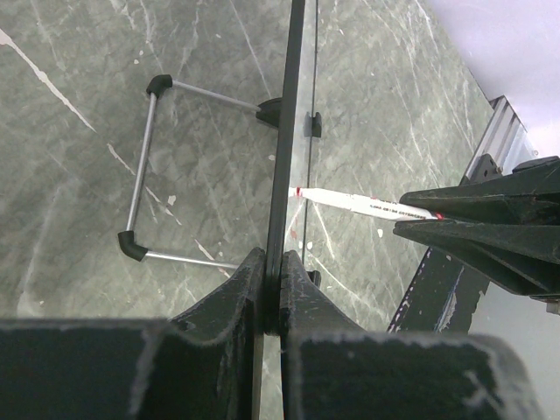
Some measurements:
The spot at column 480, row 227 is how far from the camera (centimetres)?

The spot at column 480, row 227 has a depth from the camera of 17.3 centimetres.

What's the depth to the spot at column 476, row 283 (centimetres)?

Relative to the camera, the spot at column 476, row 283 sits at a depth of 51.7 centimetres.

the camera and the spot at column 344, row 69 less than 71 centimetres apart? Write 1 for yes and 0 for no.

1

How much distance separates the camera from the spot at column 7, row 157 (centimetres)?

Measured from the camera, the spot at column 7, row 157 is 25.4 centimetres away.

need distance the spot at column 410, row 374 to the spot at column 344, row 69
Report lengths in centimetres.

Going straight from the spot at column 410, row 374 to the spot at column 344, row 69 covers 48.1 centimetres.

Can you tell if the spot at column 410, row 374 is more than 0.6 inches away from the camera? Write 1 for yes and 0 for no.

1

